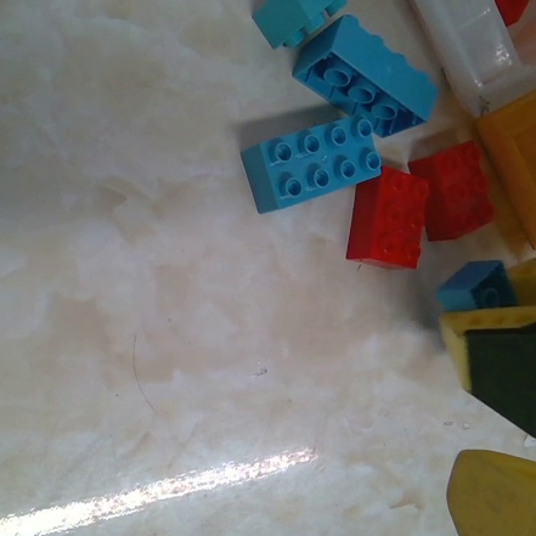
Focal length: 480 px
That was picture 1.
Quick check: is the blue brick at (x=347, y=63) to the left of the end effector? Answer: no
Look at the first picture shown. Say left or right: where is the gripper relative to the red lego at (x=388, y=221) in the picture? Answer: left
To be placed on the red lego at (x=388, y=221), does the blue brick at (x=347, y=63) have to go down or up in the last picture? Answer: down
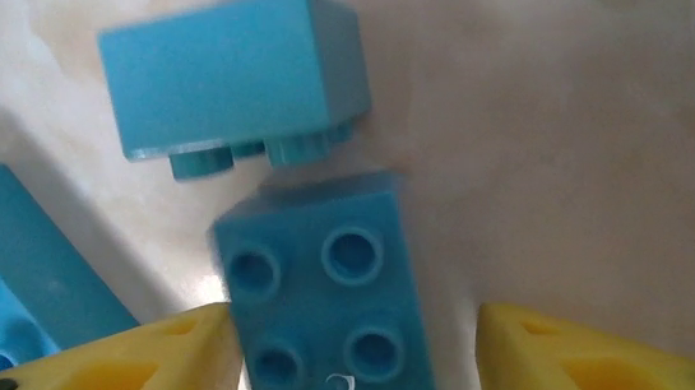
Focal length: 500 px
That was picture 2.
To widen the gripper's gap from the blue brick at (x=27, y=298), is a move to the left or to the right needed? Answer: right
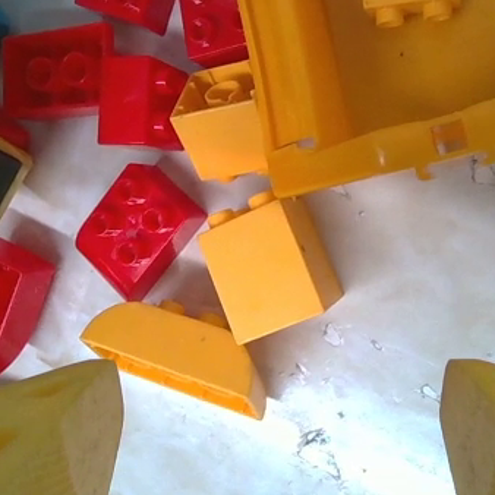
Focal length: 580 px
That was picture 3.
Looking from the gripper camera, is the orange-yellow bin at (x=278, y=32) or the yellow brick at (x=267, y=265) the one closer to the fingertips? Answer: yellow brick
